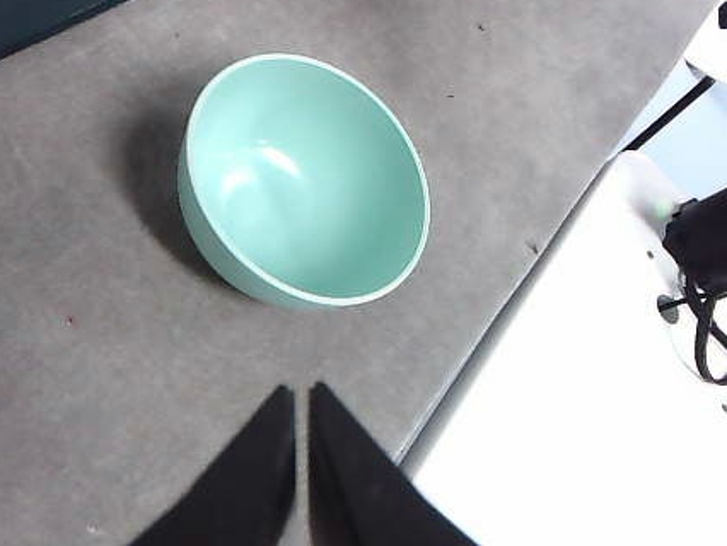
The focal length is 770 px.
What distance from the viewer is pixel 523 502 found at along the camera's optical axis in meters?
0.408

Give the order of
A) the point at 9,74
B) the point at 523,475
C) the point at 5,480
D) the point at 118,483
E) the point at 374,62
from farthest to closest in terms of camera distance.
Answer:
the point at 374,62
the point at 523,475
the point at 9,74
the point at 118,483
the point at 5,480

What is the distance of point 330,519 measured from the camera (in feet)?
0.318

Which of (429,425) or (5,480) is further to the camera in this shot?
(429,425)

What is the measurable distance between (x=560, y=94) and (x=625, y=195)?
83 millimetres

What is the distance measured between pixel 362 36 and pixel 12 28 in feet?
0.676

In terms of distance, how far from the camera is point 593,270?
0.500 meters

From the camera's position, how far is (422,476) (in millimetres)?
380

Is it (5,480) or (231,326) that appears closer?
(5,480)

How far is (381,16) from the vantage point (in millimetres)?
477

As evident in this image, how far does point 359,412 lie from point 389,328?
4.9 cm

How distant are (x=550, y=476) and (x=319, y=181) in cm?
19.6

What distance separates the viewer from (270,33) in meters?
0.423

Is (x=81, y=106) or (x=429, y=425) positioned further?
(x=429, y=425)

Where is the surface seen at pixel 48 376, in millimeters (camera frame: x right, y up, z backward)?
(-123, -41, -299)

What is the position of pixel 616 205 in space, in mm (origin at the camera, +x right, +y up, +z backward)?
(170, 46, -536)

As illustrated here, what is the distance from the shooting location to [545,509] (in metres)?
0.415

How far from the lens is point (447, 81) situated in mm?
490

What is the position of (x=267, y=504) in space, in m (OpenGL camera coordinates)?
(-0.011, -0.026, -0.088)

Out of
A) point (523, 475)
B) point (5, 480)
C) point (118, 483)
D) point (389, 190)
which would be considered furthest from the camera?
point (523, 475)

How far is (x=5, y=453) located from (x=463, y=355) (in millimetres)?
231

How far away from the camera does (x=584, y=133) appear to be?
0.548 m

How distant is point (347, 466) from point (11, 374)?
237mm
